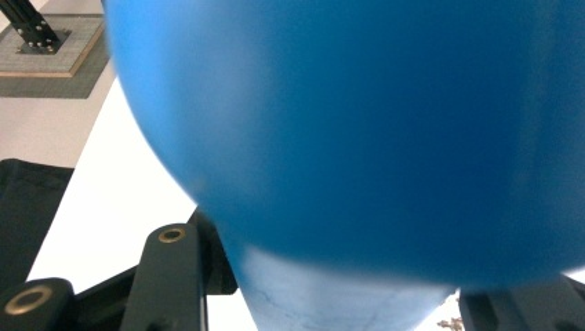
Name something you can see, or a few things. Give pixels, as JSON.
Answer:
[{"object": "bottle", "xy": [345, 138]}]

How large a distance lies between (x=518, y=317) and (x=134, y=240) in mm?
190

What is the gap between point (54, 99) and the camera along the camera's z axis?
1204 millimetres

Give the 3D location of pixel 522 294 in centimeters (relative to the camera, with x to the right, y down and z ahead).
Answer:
(5.0, 2.8, 6.4)

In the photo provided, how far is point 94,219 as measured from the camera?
193 mm

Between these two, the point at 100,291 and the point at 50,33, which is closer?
the point at 100,291

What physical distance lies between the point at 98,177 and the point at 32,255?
6.48 inches

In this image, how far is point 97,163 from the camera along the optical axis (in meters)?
0.218

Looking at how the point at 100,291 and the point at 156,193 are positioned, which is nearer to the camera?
the point at 100,291

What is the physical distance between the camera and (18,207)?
1.014 feet

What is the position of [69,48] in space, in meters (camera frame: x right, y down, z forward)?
(-0.993, -0.519, 1.329)

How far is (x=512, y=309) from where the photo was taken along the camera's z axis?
0.063 m

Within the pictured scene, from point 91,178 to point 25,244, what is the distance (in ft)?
0.537

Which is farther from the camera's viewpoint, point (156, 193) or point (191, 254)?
point (156, 193)

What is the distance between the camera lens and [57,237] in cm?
18.6

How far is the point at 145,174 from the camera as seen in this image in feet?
0.697

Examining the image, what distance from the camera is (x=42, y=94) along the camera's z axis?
1.218 metres

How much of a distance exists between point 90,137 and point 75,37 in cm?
153.3
